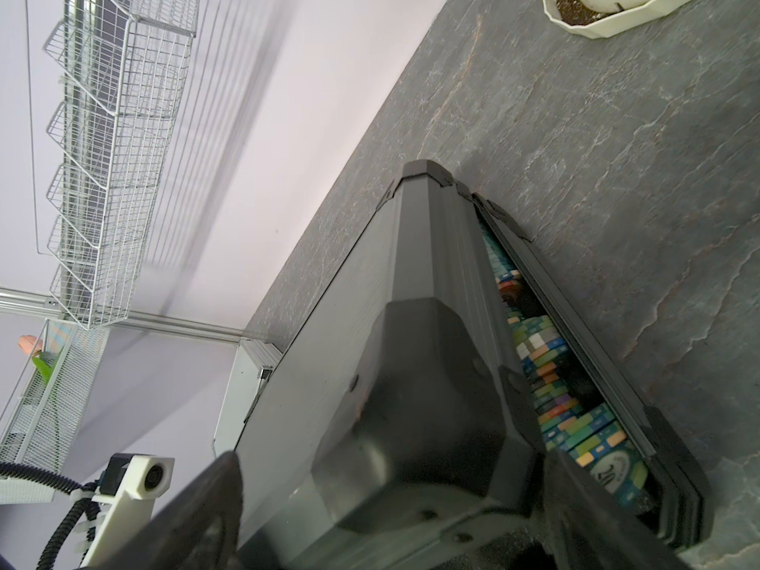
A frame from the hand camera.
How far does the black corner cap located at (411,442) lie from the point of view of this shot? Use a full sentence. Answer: From where the picture was taken, the black corner cap located at (411,442) is about 0.082 m away.
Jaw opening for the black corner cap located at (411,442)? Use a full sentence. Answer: The real-world width of the black corner cap located at (411,442) is close to 0.042 m.
